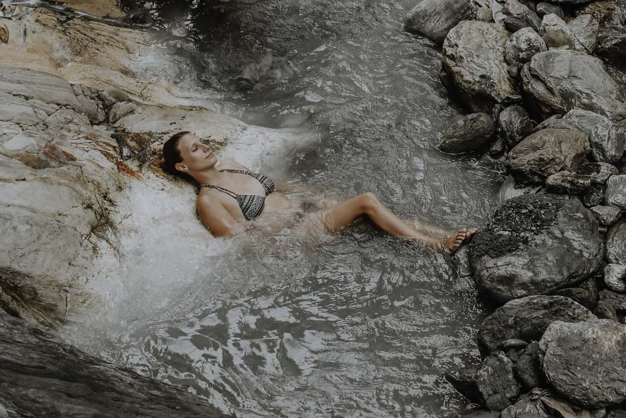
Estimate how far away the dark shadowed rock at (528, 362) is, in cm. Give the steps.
Opposite edges: (528, 343), (534, 388)
Physical size ≈ 31.5 cm
Size in pixels = √((534 - 528)² + (388 - 343)²) = 45 px
Focal length ≈ 520 px
Depth = focal length × physical size / size in pixels = 520 × 31.5 / 45 = 364.0 cm
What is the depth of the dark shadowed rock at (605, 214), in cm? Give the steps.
Opposite edges: (589, 208), (621, 211)
Physical size ≈ 28.4 cm
Size in pixels = √((621 - 589)² + (211 - 208)²) = 32 px
Depth = focal length × physical size / size in pixels = 520 × 28.4 / 32 = 461.5 cm
